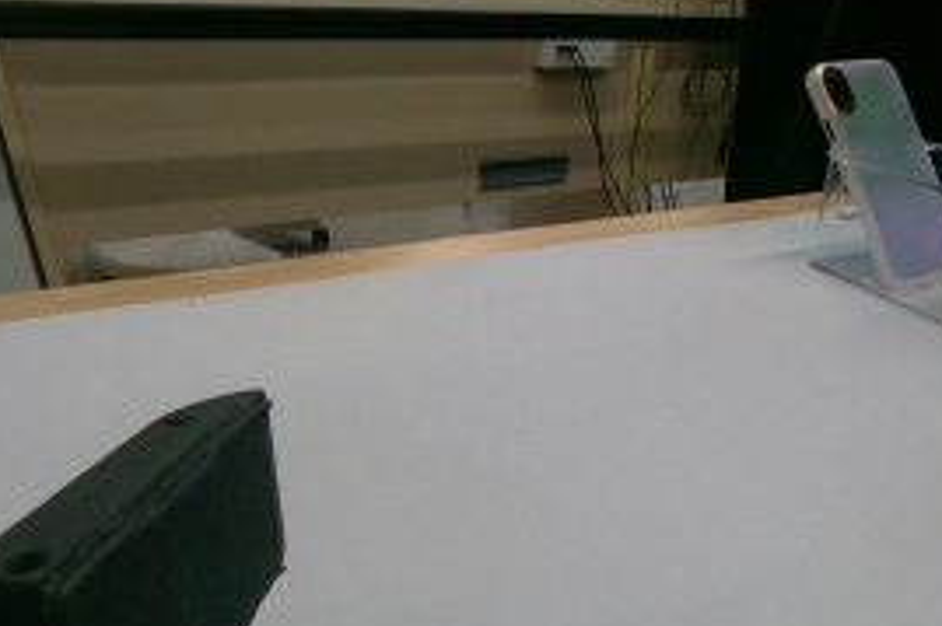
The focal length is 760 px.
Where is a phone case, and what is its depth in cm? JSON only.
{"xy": [870, 120], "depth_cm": 46.5}
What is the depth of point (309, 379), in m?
0.33
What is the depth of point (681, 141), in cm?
172.4
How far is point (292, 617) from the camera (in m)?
0.21
